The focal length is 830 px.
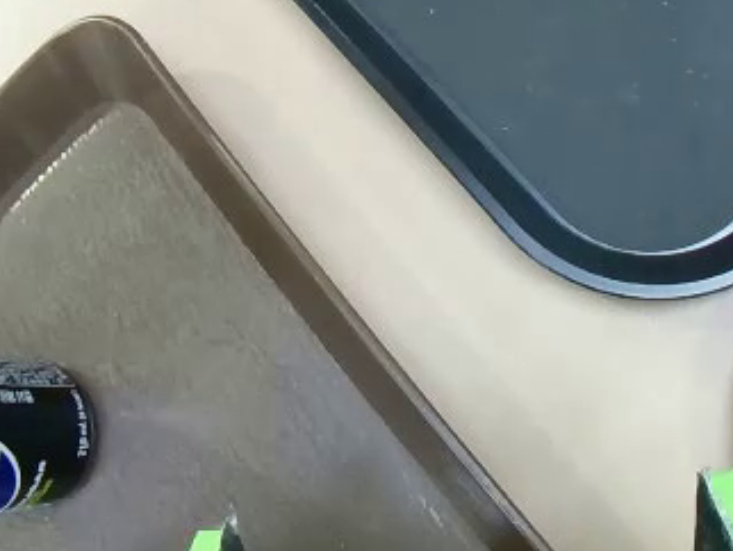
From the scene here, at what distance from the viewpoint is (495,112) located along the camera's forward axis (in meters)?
0.246

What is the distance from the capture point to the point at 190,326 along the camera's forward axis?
26.1 centimetres

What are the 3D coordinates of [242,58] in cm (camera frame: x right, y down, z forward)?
(-4.3, -7.3, 27.2)

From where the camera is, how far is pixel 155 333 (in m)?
0.263

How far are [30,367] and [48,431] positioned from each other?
0.073 ft

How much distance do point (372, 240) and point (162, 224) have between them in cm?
7.1

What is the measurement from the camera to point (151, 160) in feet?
0.890

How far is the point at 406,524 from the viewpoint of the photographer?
0.782 feet

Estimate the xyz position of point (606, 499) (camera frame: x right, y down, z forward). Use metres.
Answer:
(0.070, 0.066, 0.229)

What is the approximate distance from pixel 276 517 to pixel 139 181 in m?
0.119

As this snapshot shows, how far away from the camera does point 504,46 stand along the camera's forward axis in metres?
0.248

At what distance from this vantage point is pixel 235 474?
0.827ft

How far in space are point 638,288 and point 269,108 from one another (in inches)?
5.15

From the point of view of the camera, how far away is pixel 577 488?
23.1 cm

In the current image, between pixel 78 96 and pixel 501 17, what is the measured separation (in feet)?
0.489

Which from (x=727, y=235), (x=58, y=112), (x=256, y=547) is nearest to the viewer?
(x=727, y=235)

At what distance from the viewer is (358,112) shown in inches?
10.24

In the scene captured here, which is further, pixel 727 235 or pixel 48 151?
pixel 48 151

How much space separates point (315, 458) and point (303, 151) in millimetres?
97

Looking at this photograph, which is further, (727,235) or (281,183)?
(281,183)

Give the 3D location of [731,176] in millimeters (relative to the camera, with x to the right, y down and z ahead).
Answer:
(108, -29, 228)

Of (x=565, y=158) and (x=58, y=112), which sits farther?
(x=58, y=112)

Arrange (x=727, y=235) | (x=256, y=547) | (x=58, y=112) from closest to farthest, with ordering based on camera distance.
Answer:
(x=727, y=235) → (x=256, y=547) → (x=58, y=112)
